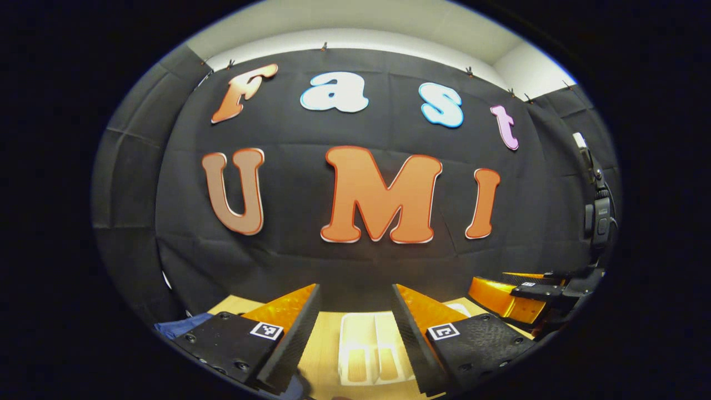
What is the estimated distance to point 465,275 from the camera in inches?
22.17

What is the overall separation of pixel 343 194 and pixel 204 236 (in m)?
0.570

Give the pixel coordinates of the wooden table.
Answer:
(328, 339)

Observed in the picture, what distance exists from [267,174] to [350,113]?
33.2 cm

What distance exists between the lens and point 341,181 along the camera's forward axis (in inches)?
19.29

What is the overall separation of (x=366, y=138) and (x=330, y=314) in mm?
742

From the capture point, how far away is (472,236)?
0.534m

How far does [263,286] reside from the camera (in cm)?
55.4

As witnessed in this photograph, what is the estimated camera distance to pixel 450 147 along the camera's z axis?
518 millimetres

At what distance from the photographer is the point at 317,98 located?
0.466 metres

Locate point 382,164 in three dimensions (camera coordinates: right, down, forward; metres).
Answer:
(0.083, -0.132, 0.498)

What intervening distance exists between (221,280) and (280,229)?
42.6 cm

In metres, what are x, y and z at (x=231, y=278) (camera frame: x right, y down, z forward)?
(-0.492, 0.337, 0.531)

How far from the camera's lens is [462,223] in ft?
1.771

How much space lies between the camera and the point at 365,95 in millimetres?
480
